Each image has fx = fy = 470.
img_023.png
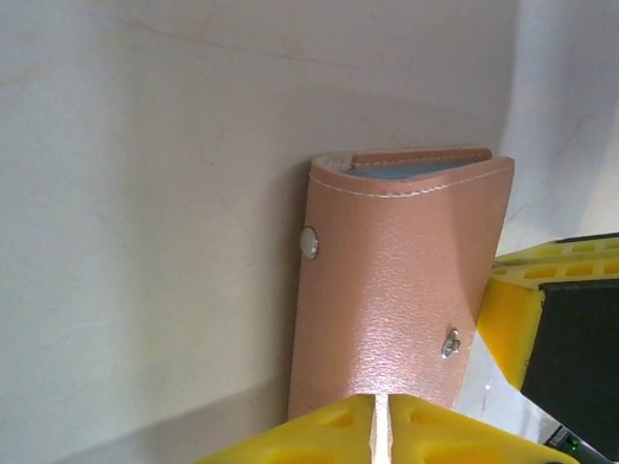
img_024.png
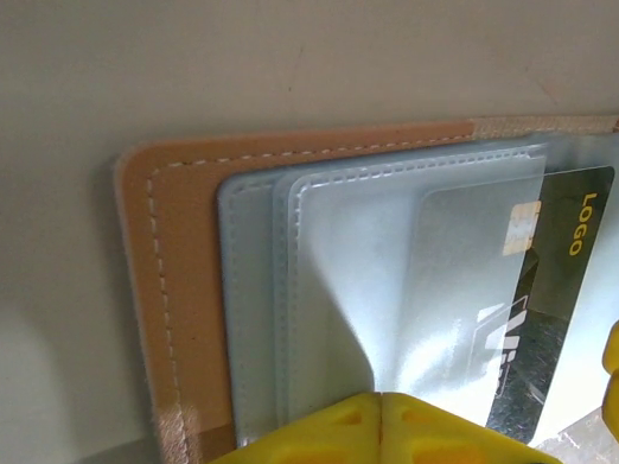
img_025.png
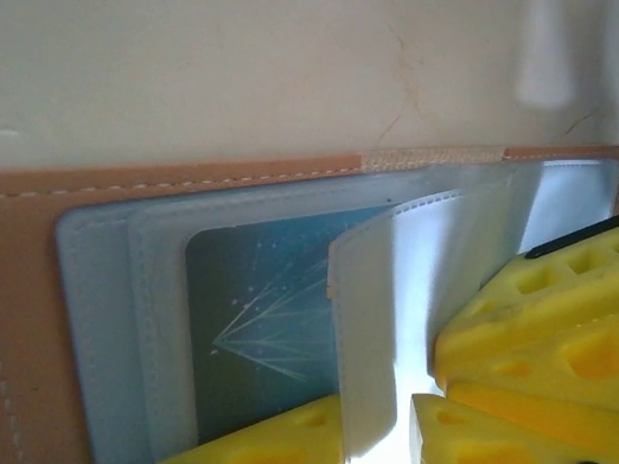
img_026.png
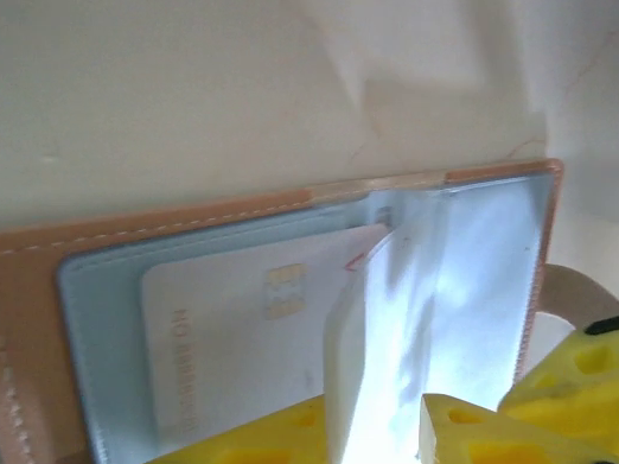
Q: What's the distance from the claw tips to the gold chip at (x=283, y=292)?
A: around 1.3 inches
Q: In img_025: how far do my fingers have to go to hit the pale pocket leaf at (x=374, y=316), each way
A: 0.1 inches to the left, 0.8 inches up and 0.3 inches forward
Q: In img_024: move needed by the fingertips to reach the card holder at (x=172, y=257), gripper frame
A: 1.1 inches to the left, 1.7 inches up and 0.5 inches back
